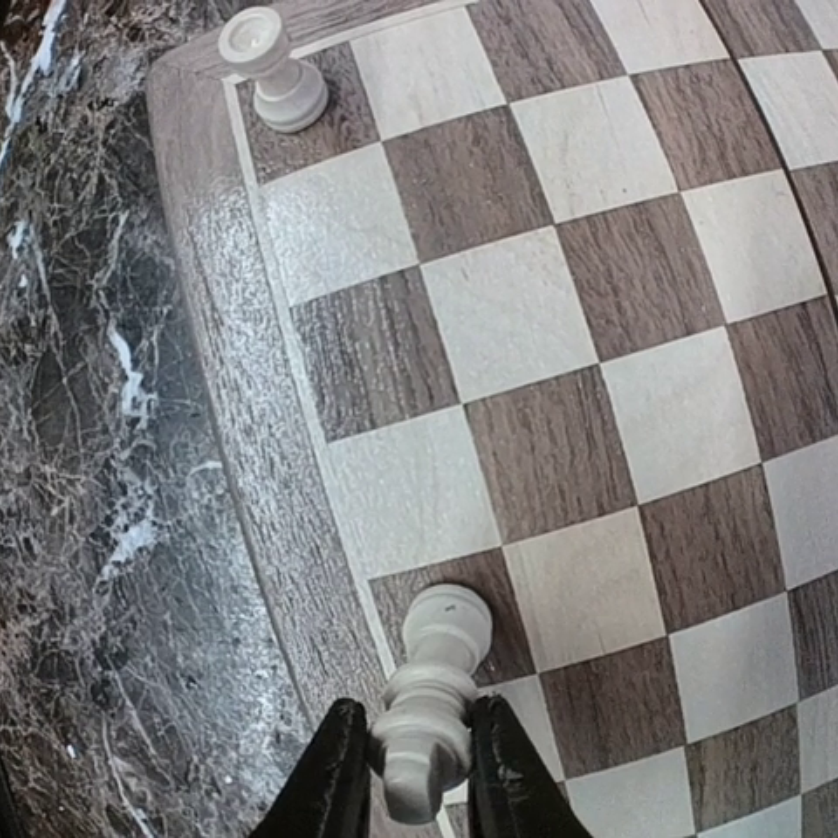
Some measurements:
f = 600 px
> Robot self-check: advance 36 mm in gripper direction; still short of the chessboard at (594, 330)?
yep
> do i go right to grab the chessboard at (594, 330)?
yep
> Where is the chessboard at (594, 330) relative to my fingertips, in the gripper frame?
right 36 mm; up 53 mm; forward 53 mm
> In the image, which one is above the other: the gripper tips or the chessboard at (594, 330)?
the chessboard at (594, 330)
